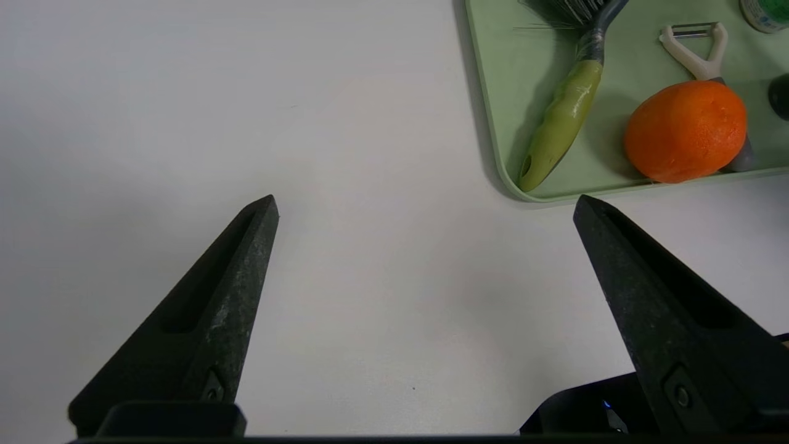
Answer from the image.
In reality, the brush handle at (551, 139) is 27 millimetres wide.
